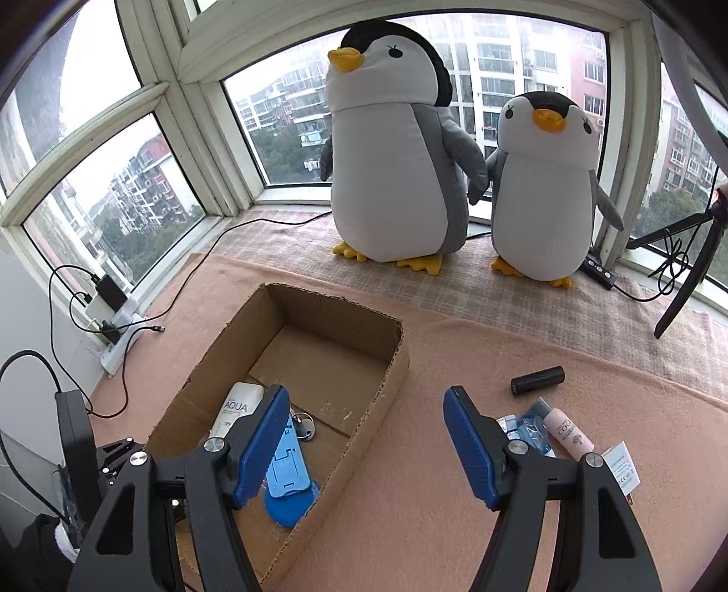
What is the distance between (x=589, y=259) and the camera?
10.90 inches

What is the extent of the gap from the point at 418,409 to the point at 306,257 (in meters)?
0.274

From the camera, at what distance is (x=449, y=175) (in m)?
0.263

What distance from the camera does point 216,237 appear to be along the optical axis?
0.529 metres

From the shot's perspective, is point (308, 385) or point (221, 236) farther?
point (221, 236)

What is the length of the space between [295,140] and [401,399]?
482mm

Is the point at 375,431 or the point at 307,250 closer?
the point at 375,431

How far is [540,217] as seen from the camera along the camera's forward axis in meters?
0.227

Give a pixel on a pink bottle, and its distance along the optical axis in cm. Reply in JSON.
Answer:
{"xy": [569, 433], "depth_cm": 16.8}

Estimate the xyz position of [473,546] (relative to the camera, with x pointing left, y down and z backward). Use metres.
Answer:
(-0.083, 0.176, -0.150)

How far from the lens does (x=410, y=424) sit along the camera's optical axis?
227mm

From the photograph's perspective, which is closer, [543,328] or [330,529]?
[330,529]

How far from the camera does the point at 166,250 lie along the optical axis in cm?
49.4

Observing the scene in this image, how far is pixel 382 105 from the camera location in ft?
0.697

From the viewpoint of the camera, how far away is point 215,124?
1.340 feet

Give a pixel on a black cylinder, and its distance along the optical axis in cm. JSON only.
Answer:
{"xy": [537, 380], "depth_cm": 20.8}

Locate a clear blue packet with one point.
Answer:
(533,426)

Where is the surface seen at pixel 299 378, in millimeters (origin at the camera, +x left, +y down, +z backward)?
(65, 61, -269)

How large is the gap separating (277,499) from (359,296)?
23.2 centimetres

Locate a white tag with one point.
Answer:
(621, 469)

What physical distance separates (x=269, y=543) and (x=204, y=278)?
1.389 feet
